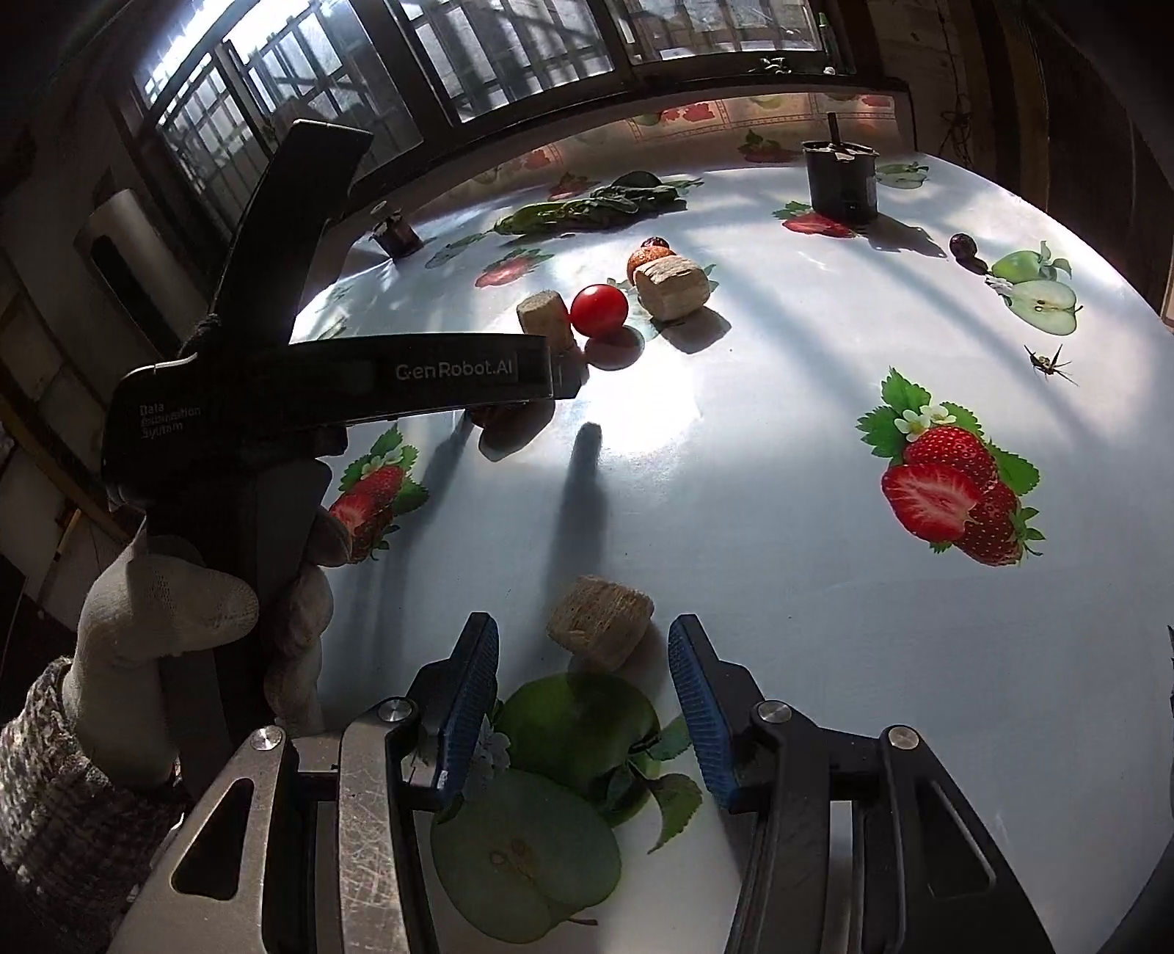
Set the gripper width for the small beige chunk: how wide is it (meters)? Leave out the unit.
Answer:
0.024
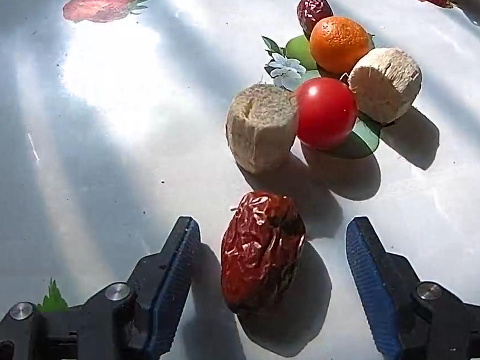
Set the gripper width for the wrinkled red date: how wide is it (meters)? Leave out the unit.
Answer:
0.026
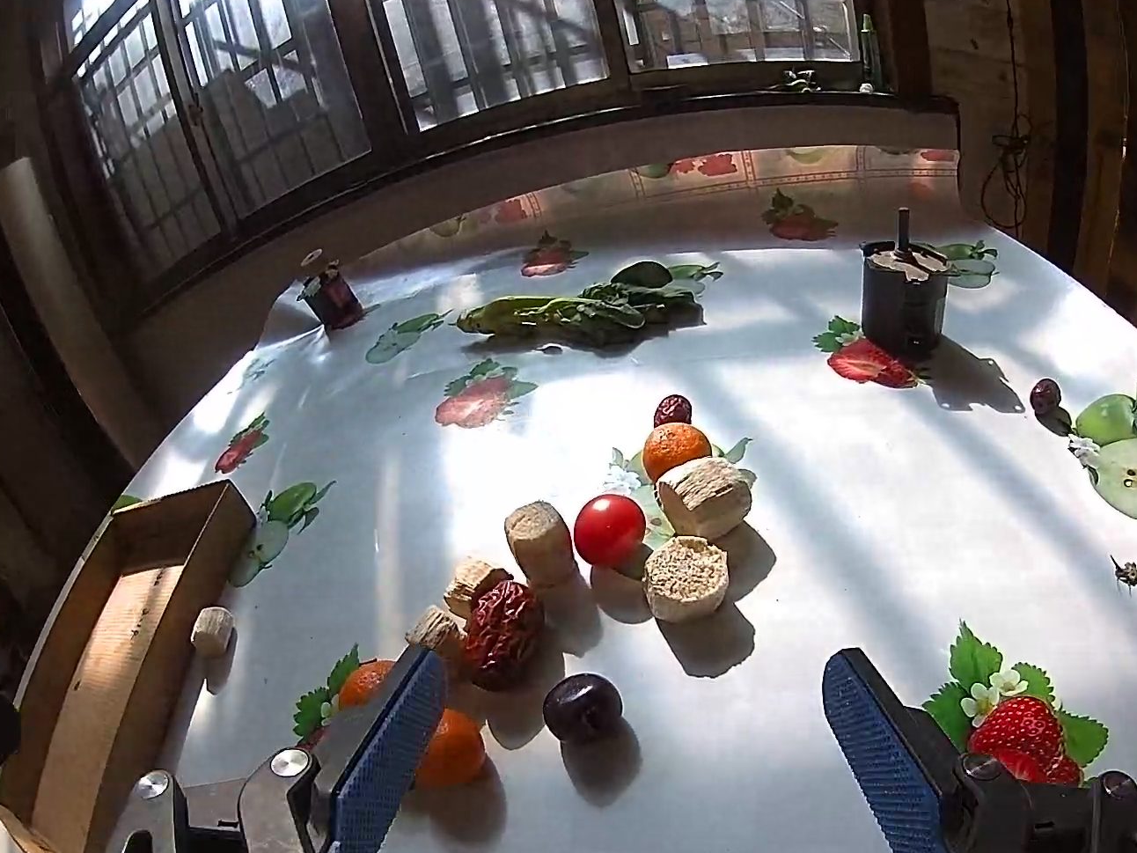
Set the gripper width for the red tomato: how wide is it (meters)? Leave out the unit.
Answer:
0.030
